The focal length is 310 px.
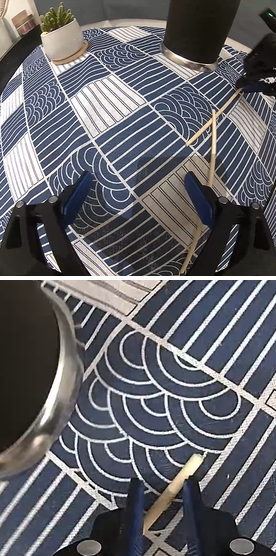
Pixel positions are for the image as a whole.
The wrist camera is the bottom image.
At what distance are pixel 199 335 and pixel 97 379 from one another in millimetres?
53

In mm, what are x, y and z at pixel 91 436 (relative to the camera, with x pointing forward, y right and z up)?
(141, -21, -9)

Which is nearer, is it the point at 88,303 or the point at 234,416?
the point at 234,416

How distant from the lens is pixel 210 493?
0.413 ft

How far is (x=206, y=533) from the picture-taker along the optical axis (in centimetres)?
8.9

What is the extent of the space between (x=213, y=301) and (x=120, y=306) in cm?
4.8

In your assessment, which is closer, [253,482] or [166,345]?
[253,482]

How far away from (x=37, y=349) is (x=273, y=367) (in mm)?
105

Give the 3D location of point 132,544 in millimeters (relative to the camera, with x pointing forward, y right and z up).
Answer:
(86, -2, -36)

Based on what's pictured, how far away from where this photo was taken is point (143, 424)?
0.138m

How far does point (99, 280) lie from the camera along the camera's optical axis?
161 mm

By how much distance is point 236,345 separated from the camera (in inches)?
5.51

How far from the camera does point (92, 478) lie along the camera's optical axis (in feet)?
0.447

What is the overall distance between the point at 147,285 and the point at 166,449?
0.087 m

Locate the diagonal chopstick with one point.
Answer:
(177, 487)

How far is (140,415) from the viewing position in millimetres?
140

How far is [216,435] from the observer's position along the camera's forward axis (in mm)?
131

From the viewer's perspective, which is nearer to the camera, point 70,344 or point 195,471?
point 195,471
